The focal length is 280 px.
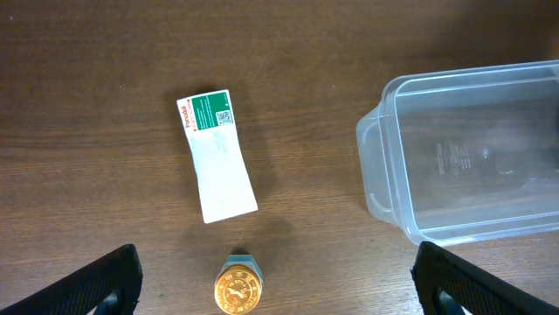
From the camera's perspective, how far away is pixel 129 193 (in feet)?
0.934

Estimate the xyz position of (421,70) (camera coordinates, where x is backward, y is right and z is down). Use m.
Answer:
(-0.331, 0.165, -0.103)

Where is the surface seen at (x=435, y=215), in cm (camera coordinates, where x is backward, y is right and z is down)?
(-31.3, 17.1, 6.3)

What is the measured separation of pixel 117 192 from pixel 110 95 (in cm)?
10.0

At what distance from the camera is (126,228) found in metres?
0.281

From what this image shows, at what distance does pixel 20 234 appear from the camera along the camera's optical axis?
0.271 meters

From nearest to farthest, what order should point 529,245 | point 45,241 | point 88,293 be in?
point 88,293 → point 45,241 → point 529,245

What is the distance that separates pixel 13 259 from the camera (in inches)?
10.55

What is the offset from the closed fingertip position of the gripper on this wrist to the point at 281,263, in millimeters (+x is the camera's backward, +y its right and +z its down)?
(-197, 2, 75)

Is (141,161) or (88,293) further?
(141,161)

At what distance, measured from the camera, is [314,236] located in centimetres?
29.8

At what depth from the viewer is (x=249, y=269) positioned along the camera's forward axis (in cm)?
24.1

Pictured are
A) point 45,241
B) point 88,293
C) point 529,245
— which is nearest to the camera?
point 88,293

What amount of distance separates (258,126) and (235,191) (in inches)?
3.15

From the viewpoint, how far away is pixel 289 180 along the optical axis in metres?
0.302

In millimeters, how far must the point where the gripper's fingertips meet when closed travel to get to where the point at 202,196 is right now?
178

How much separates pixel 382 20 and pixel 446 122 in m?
0.141

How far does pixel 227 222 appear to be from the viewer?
0.291 m

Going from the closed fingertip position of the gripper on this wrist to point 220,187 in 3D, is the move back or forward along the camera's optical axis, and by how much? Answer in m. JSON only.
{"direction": "forward", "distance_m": 0.164}

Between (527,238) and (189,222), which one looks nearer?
(189,222)

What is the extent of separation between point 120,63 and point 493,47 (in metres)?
0.433

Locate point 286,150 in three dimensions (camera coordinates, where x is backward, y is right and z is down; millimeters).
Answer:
(-305, 5, -8)

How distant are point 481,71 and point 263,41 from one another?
21.2cm

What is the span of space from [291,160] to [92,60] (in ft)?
0.770

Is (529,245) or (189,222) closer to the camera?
(189,222)

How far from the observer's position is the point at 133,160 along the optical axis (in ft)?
0.946

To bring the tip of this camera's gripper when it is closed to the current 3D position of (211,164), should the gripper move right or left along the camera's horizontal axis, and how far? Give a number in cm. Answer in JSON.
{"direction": "left", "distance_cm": 6.3}
